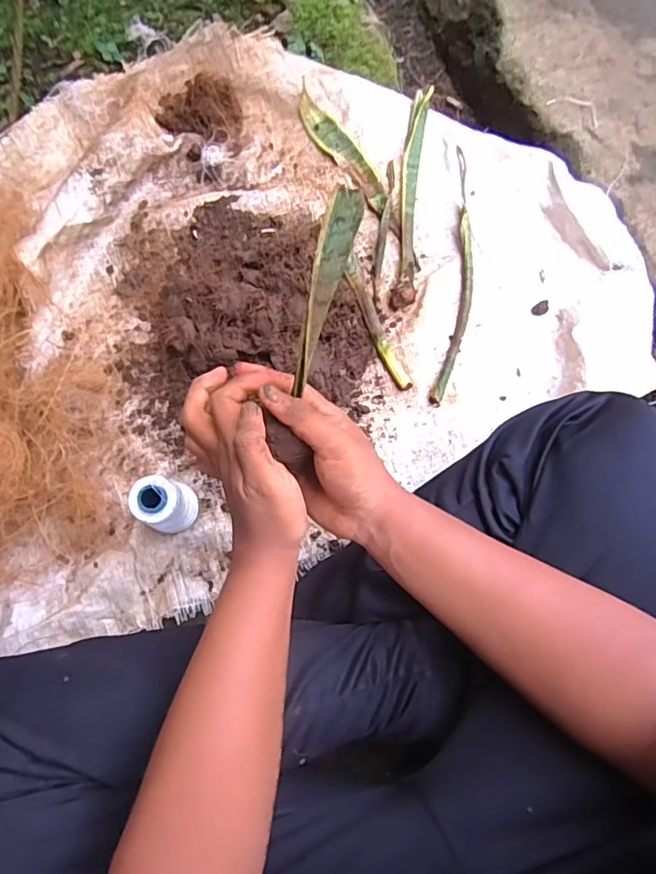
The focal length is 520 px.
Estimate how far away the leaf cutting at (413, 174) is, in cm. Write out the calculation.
Opposite edges: (420, 90), (403, 283)
Actual size: about 24.9 cm
Size in the image = sqrt((420 - 403)^2 + (283 - 90)^2) = 194 px
Distance from the camera = focal length * actual size / size in the image = 520 * 24.9 / 194 = 66.7 cm
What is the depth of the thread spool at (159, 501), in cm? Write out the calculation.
Opposite edges: (127, 503), (199, 503)
Actual size: about 7.3 cm
Size in the image = 199 - 127 = 72 px
Distance from the camera = focal length * actual size / size in the image = 520 * 7.3 / 72 = 52.7 cm
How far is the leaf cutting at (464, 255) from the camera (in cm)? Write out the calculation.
Opposite edges: (461, 148), (432, 405)
Actual size: about 32.3 cm
Size in the image = sqrt((461 - 432)^2 + (405 - 148)^2) = 259 px
Distance from the camera = focal length * actual size / size in the image = 520 * 32.3 / 259 = 64.8 cm
